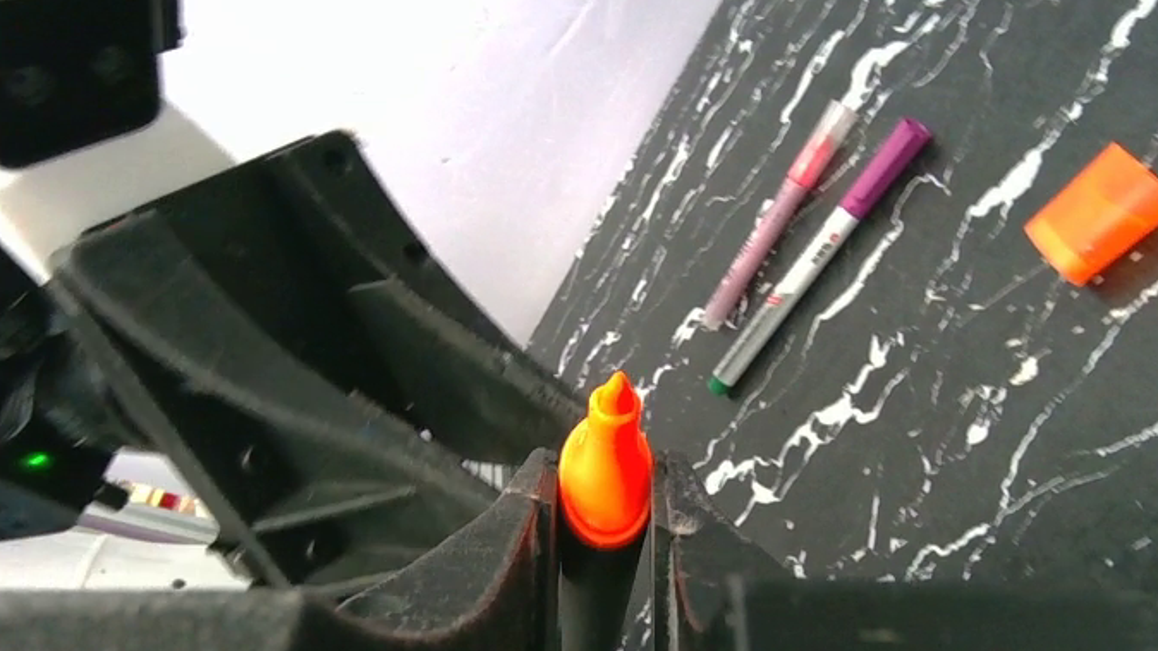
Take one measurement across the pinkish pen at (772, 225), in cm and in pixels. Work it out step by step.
Actual size: about 12.0 cm
Edge pixels: (708, 329), (846, 107)
Size in pixels = sqrt((846 - 708)^2 + (329 - 107)^2) = 261 px
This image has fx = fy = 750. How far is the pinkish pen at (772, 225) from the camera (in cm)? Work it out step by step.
Distance from the camera = focal length * actual size / size in pixels = 750 * 12.0 / 261 = 34.5 cm
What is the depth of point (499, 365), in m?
0.19
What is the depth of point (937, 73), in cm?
29.5
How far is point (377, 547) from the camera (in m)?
0.19
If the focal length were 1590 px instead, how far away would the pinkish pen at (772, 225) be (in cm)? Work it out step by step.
Distance from the camera = focal length * actual size / size in pixels = 1590 * 12.0 / 261 = 73.1 cm
